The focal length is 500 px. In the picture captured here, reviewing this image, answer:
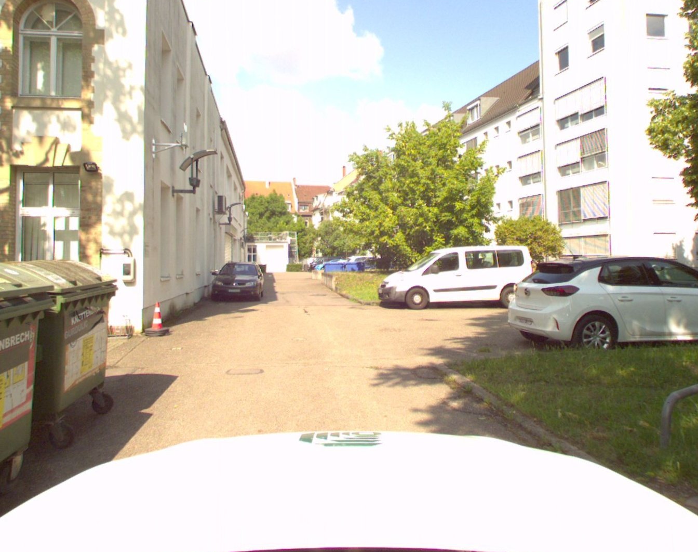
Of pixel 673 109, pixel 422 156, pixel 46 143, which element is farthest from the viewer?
pixel 422 156

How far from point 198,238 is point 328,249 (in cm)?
5870

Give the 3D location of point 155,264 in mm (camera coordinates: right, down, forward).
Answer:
(-4119, -254, 10529)

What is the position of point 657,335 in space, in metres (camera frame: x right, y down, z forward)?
(4.41, 0.82, 7.45)

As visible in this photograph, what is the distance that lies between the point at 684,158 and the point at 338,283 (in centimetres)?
1483

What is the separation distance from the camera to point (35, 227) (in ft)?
34.0

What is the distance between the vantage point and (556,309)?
25.5 ft

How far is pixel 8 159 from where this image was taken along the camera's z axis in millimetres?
10030

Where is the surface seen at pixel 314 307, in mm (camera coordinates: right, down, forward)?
(-1100, 959, 15790)

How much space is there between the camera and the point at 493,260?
16.2m

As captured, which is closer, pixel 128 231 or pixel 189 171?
pixel 128 231

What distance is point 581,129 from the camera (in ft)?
102

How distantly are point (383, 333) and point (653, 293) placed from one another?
14.5ft

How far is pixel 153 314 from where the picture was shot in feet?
34.3

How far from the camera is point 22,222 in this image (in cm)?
1010

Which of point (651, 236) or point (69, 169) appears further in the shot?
point (651, 236)

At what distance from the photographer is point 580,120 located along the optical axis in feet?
103

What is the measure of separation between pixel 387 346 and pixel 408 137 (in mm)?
20992

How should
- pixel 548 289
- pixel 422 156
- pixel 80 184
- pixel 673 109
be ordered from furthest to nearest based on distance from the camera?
pixel 422 156
pixel 673 109
pixel 80 184
pixel 548 289

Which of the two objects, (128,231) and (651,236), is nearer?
(128,231)

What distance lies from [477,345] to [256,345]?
3.63 metres

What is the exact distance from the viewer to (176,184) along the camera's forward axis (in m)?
13.1

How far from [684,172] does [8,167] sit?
17985 mm
